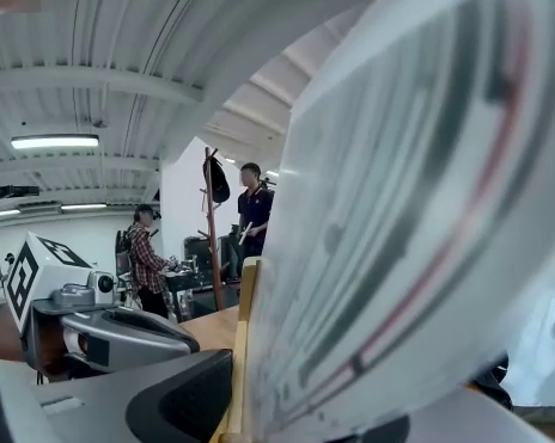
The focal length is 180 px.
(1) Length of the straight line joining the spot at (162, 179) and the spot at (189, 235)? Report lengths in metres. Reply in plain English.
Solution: The actual distance between the spot at (162, 179) and the spot at (189, 235) is close to 1.08 m.
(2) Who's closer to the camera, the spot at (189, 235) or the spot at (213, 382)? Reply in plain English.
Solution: In the comparison between the spot at (189, 235) and the spot at (213, 382), the closer to the camera is the spot at (213, 382).
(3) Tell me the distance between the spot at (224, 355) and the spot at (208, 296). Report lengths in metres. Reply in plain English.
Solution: The distance separating the spot at (224, 355) and the spot at (208, 296) is roughly 2.83 m.
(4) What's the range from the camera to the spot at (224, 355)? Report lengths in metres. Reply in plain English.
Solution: The estimated depth of the spot at (224, 355) from the camera is 0.08 m.
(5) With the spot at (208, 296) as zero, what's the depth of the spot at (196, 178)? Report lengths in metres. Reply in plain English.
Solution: In this image, the spot at (196, 178) is behind the spot at (208, 296) by roughly 0.72 m.
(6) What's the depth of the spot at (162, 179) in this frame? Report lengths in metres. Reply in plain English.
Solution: The camera is separated from the spot at (162, 179) by 2.72 m.
